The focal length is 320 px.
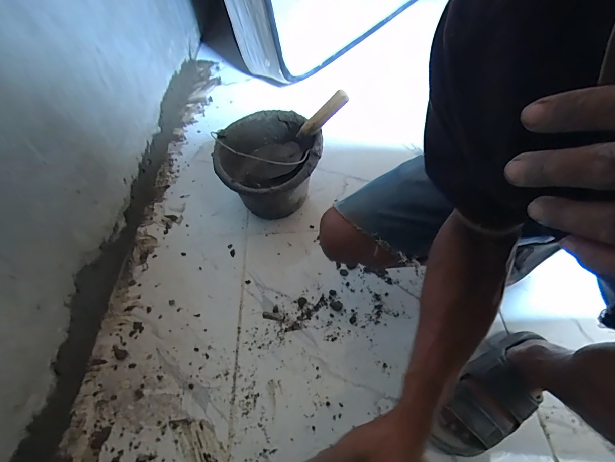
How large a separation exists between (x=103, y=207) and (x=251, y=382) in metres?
0.440

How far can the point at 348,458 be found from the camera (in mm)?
342

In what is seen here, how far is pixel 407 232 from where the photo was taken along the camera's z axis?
0.460 meters

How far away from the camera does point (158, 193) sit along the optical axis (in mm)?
822

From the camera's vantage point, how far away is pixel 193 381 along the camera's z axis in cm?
57.0

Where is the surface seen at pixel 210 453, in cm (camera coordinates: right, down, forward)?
(-15.5, 35.3, 51.2)

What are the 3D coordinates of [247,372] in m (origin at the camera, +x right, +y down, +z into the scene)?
(-0.107, 0.253, 0.577)

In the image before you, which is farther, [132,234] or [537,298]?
[132,234]

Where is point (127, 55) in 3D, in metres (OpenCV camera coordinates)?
(-0.401, -0.389, 0.715)

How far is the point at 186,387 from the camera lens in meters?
0.565

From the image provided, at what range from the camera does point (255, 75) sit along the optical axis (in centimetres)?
110.6

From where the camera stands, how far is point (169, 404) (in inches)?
21.67

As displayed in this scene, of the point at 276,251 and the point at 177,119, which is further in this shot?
the point at 177,119

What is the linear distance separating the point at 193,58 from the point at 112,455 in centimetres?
118.6

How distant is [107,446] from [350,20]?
1301 mm

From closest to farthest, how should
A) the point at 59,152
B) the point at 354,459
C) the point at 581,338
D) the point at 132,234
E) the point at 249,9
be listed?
the point at 354,459
the point at 59,152
the point at 581,338
the point at 132,234
the point at 249,9

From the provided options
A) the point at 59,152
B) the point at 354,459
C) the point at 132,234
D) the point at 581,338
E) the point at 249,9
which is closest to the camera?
the point at 354,459

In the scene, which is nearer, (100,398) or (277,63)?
(100,398)

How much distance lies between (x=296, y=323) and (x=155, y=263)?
0.335 m

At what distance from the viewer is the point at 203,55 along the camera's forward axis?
3.841 ft

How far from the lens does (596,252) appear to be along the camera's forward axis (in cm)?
15.2

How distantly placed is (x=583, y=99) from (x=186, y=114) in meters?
1.032

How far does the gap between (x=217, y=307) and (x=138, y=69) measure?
0.598 metres
